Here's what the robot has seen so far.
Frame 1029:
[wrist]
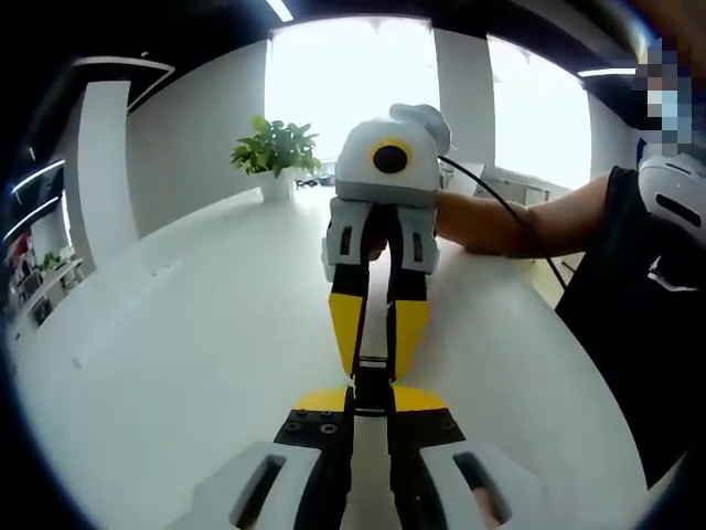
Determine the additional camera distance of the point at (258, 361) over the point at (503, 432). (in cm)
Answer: About 6.4cm
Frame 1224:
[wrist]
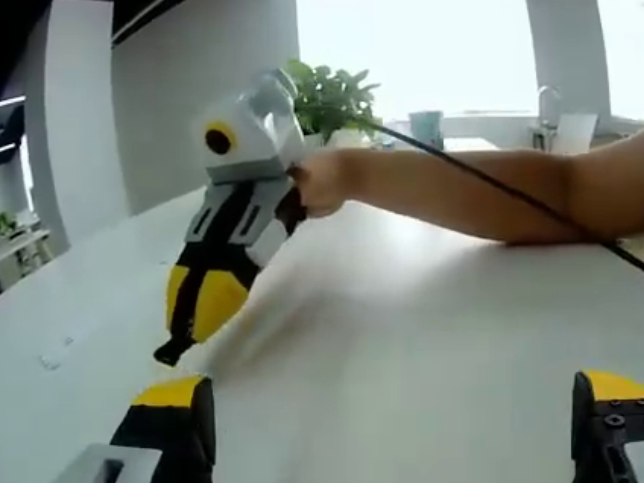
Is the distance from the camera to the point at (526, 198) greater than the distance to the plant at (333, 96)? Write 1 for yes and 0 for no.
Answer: 0
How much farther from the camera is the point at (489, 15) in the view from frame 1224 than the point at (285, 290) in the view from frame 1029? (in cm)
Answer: 130.7cm
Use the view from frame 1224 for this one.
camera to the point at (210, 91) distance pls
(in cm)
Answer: About 228.5cm
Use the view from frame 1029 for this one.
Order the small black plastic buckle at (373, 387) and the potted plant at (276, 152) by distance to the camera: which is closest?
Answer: The small black plastic buckle
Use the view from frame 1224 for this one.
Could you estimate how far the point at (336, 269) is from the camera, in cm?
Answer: About 33.9cm
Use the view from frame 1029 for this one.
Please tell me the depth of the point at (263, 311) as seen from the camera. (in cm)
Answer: About 22.5cm
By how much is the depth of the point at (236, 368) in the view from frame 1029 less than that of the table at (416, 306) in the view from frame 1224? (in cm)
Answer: 8.9cm
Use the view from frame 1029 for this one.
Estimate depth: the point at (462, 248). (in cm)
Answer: About 35.2cm
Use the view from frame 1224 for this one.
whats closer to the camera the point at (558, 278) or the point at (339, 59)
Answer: The point at (558, 278)
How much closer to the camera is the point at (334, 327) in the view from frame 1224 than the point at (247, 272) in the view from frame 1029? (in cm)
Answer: 6.2cm
